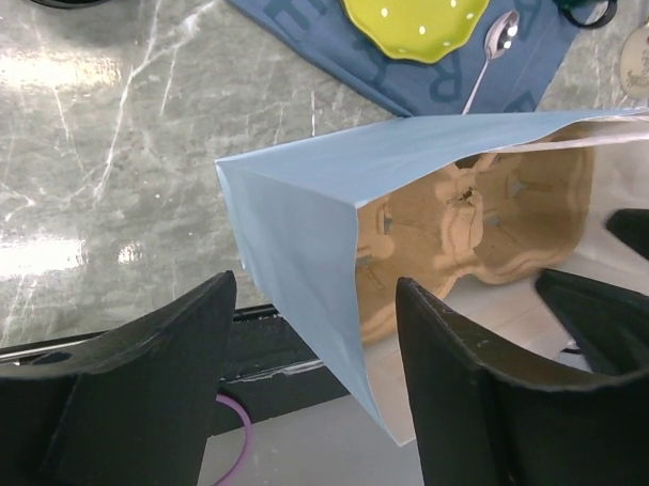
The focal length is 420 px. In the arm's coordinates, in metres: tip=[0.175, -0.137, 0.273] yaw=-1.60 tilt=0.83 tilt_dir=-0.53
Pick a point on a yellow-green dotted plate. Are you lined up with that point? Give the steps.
Yellow-green dotted plate: pixel (419, 16)
Going straight down, the gripper lands at: (190, 204)
Offset right in the image ~ 0.234 m
Offset up in the image ~ 0.190 m
Image right, in the arm's axes = (cos(yaw), sin(yaw)) = (cos(-1.60), sin(-1.60)) = (-0.029, -1.000)
Image up, in the arm's axes = (-sin(yaw), cos(yaw)) = (1.000, -0.029)
Move = offset right * image right + offset up * image up = 0.234 * (-0.029, -1.000) + 0.190 * (1.000, -0.029) = (0.183, -0.240) m
New position = tip + move = (0.175, -0.137) + (0.183, -0.240) = (0.358, -0.377) m
Distance to move = sqrt(0.183**2 + (-0.240)**2) = 0.302 m
Lined up (within 0.02 m)? 0.302 >= 0.02, so no
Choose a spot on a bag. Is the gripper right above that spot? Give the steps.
Bag: pixel (345, 210)
Going straight down, the gripper lands at: (190, 204)
Offset right in the image ~ 0.008 m
Offset up in the image ~ 0.025 m
Image right, in the arm's axes = (cos(yaw), sin(yaw)) = (cos(-1.60), sin(-1.60)) = (-0.029, -1.000)
Image up, in the arm's axes = (-sin(yaw), cos(yaw)) = (1.000, -0.029)
Move = offset right * image right + offset up * image up = 0.008 * (-0.029, -1.000) + 0.025 * (1.000, -0.029) = (0.025, -0.009) m
New position = tip + move = (0.175, -0.137) + (0.025, -0.009) = (0.200, -0.146) m
Distance to move = sqrt(0.025**2 + (-0.009)**2) = 0.027 m
Lined up (within 0.02 m)? 0.027 >= 0.02, so no
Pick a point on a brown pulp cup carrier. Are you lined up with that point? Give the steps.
Brown pulp cup carrier: pixel (497, 218)
Going straight down, the gripper lands at: (190, 204)
Offset right in the image ~ 0.187 m
Offset up in the image ~ 0.000 m
Image right, in the arm's axes = (cos(yaw), sin(yaw)) = (cos(-1.60), sin(-1.60)) = (-0.029, -1.000)
Image up, in the arm's axes = (-sin(yaw), cos(yaw)) = (1.000, -0.029)
Move = offset right * image right + offset up * image up = 0.187 * (-0.029, -1.000) + 0.000 * (1.000, -0.029) = (-0.005, -0.187) m
New position = tip + move = (0.175, -0.137) + (-0.005, -0.187) = (0.170, -0.324) m
Distance to move = sqrt((-0.005)**2 + (-0.187)**2) = 0.187 m
Lined up (within 0.02 m)? 0.187 >= 0.02, so no
